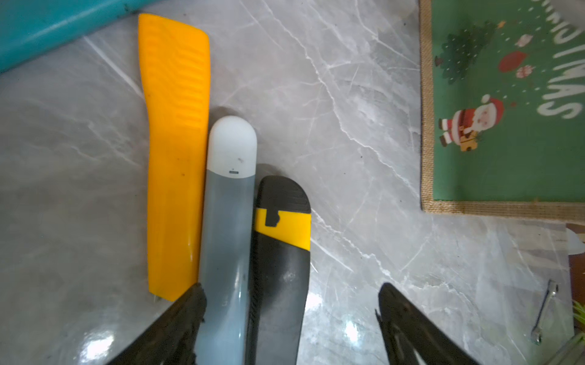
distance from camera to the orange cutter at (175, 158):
10.7 cm
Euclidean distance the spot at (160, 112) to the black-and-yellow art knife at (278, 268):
10.4 cm
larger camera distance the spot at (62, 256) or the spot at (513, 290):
the spot at (513, 290)
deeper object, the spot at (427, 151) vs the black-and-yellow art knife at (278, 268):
the spot at (427, 151)
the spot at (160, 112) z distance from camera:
10.4 cm
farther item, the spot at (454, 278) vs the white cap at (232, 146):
the spot at (454, 278)
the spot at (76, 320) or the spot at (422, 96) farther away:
the spot at (422, 96)
